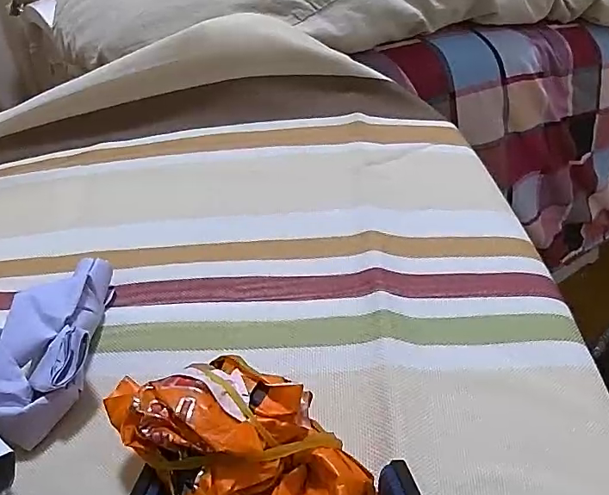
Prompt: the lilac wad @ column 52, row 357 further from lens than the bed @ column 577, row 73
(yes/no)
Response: no

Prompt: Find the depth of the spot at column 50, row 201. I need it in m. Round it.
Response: about 0.24 metres

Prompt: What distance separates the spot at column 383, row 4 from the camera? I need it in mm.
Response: about 394 millimetres

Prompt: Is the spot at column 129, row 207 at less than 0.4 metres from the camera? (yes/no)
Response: yes

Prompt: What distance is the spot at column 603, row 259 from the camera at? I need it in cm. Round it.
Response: about 111 centimetres

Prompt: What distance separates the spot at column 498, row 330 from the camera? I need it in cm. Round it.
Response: about 16 centimetres

